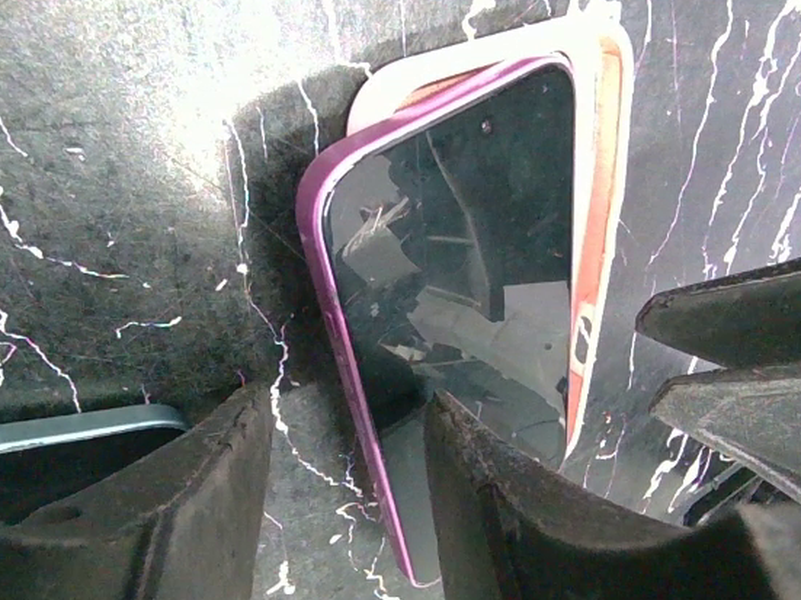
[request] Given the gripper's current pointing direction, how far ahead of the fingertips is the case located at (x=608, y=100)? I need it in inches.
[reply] About 3 inches.
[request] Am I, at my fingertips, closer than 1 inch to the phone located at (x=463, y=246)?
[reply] No.
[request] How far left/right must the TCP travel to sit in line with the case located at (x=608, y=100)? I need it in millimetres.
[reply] Right by 71 millimetres.
